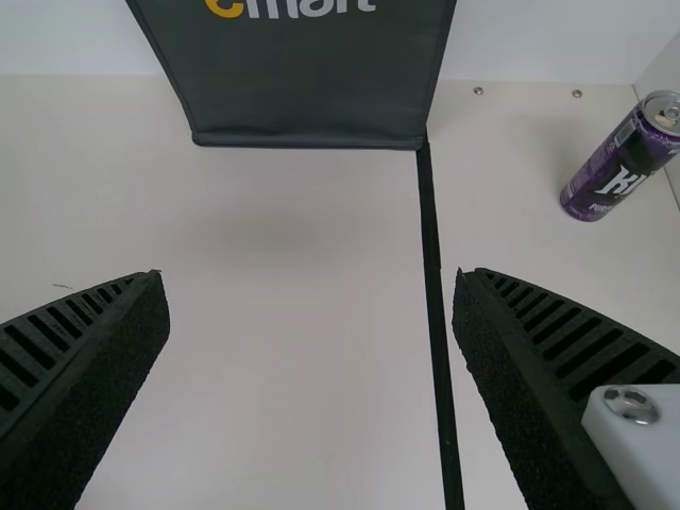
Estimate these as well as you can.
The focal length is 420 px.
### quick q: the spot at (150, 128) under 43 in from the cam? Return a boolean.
true

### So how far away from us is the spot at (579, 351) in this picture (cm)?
It's 7.7 cm away.

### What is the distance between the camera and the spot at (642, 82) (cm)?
About 58.0 cm.

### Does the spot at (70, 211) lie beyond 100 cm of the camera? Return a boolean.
false

